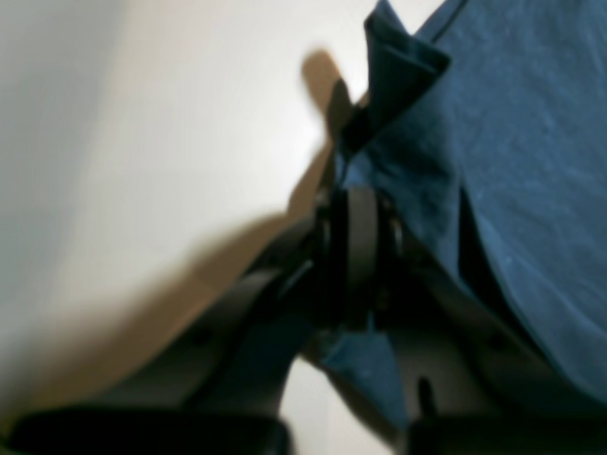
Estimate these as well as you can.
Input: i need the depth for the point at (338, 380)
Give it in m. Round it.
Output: Maybe 0.14 meters.
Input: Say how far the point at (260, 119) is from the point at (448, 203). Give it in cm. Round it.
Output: My estimate is 9 centimeters.
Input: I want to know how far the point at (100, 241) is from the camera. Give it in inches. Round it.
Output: The camera is 5 inches from the point at (100, 241).
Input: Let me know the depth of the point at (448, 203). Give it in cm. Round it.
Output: The point at (448, 203) sits about 14 centimeters away.
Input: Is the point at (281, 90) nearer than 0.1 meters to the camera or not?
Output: No
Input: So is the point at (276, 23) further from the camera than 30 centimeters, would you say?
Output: No
